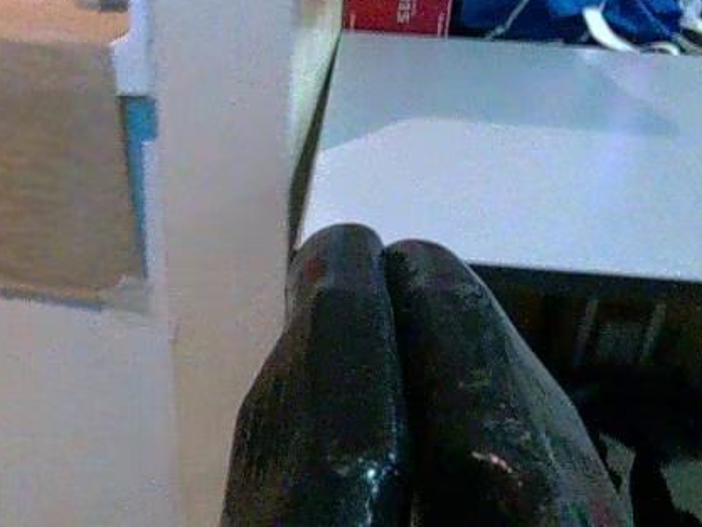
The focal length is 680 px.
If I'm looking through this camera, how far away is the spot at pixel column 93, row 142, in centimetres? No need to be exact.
46 cm
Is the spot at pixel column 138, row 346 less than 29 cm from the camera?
No
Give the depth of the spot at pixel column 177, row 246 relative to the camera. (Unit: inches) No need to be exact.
20 in
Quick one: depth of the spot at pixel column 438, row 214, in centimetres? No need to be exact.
41 cm
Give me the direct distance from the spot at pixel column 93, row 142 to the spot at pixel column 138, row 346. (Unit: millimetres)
180 mm
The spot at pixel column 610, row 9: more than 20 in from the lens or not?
Yes
